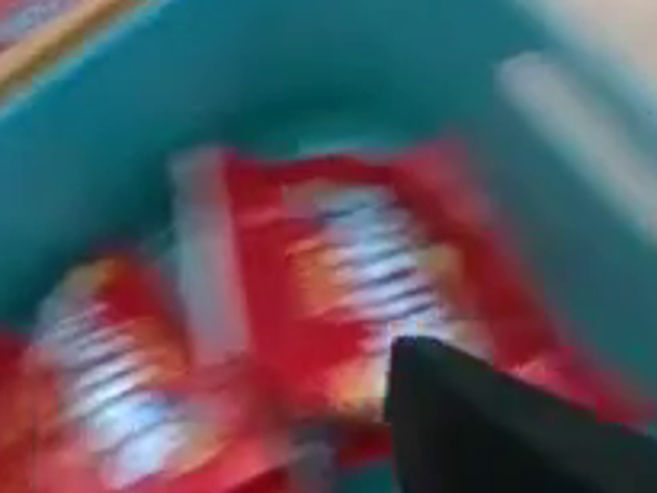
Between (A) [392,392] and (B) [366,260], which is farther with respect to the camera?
(B) [366,260]

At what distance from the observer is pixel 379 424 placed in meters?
0.22

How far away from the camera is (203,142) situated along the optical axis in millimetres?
249

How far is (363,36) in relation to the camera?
9.35 inches

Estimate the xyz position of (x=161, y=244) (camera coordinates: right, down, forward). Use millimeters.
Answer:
(-41, 0, 251)

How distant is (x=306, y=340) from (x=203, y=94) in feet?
0.20

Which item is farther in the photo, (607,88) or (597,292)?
(597,292)

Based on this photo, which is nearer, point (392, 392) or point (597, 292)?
point (392, 392)

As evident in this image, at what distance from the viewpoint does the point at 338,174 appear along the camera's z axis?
253 millimetres

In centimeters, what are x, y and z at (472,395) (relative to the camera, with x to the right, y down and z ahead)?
(1.2, 1.3, 9.5)

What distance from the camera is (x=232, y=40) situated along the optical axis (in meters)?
0.23

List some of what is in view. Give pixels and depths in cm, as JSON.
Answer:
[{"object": "red packets", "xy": [165, 449], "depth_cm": 21.3}]

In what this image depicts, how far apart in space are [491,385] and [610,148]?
127 millimetres

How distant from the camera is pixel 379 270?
0.751 feet

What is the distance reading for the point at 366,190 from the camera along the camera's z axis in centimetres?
25.0

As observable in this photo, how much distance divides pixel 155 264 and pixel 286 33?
6.2 cm

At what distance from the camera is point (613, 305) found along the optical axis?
0.758ft

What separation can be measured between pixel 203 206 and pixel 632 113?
96 mm
